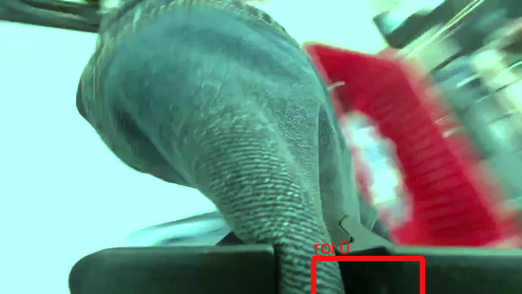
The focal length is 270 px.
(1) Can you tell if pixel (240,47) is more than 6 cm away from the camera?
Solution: yes
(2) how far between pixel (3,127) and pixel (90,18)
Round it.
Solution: about 30 cm
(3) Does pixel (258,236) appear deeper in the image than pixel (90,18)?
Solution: no
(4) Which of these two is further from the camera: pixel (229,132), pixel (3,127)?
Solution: pixel (3,127)
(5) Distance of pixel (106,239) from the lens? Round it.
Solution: about 45 cm
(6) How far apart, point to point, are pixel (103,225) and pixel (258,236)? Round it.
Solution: about 50 cm
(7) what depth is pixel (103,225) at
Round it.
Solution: about 46 cm
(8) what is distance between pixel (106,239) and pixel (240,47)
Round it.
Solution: about 47 cm
